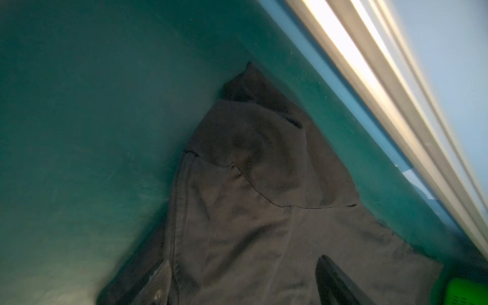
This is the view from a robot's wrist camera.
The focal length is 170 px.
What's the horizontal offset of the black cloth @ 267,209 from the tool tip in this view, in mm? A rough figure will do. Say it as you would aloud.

twenty-nine millimetres right

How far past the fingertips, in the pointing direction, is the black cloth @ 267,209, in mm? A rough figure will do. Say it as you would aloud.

seventy-nine millimetres

